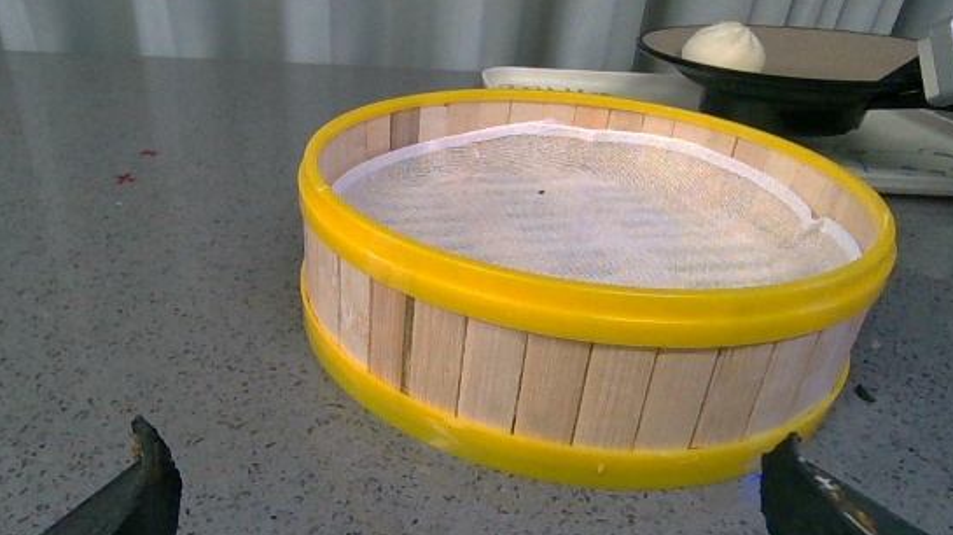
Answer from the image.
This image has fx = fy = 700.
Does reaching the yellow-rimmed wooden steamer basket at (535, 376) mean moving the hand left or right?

Right.

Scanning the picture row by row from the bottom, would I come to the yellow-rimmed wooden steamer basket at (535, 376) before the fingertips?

No.

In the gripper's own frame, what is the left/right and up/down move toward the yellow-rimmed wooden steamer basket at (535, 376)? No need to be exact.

Right by 3cm and down by 4cm.

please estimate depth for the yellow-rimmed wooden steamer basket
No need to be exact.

19cm.

